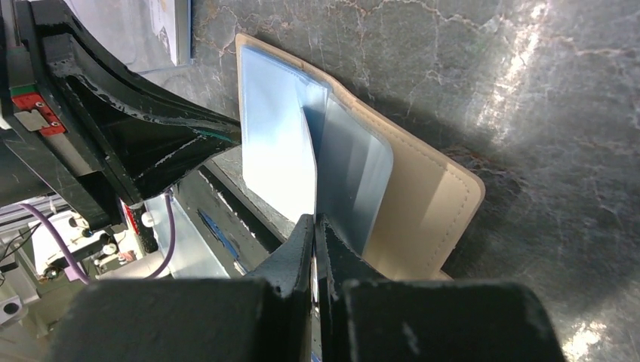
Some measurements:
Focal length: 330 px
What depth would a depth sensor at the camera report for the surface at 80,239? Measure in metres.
1.269 metres
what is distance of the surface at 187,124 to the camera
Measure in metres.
0.187 metres
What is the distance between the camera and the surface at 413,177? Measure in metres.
0.119 metres
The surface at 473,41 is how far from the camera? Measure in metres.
0.093 metres
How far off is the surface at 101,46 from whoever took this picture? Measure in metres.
0.159 metres
